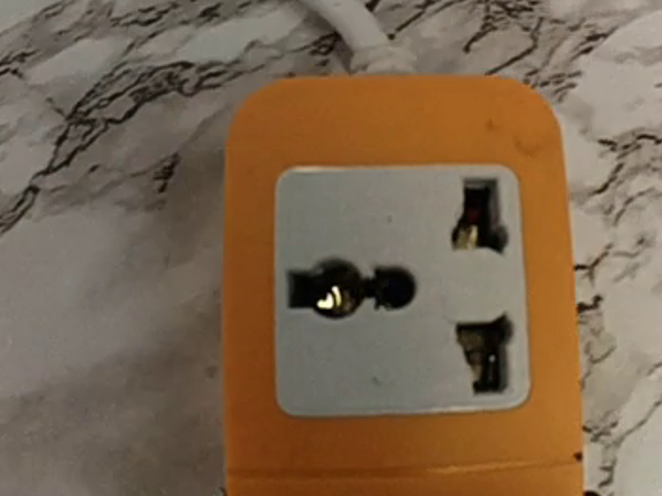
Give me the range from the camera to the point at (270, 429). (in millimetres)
About 83 mm
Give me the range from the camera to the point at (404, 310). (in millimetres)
About 84 mm
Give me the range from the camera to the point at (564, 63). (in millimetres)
About 122 mm
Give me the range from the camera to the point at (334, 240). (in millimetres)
About 86 mm
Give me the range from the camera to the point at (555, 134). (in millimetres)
About 87 mm
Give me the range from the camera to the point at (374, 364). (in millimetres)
About 83 mm
